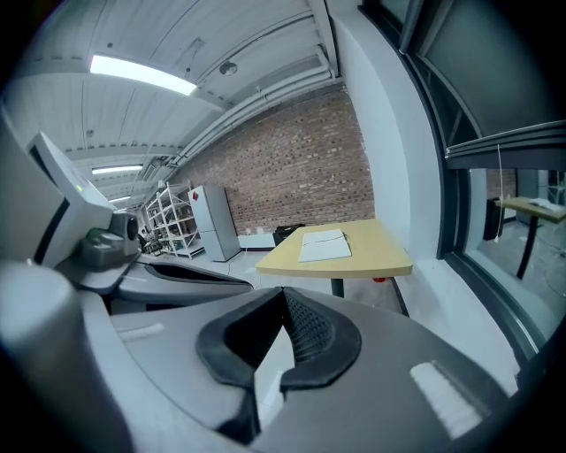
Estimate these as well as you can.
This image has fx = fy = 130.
Give the 3D distance separating the notebook at x=325, y=245 and the spot at x=186, y=236. I need it in feet. Answer: The Euclidean distance from the notebook at x=325, y=245 to the spot at x=186, y=236 measures 52.8 ft.
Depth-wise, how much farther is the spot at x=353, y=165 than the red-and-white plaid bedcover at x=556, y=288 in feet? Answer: I don't see the red-and-white plaid bedcover anywhere in the frame.
Tell me which of the spot at x=386, y=304 and the spot at x=257, y=287 is more distant from the lens. Answer: In terms of distance to the camera, between the spot at x=386, y=304 and the spot at x=257, y=287 the larger belongs to the spot at x=257, y=287.
Determine whether the spot at x=211, y=219 is positioned at a distance of less than 21 ft from the camera. Answer yes or no. Answer: No
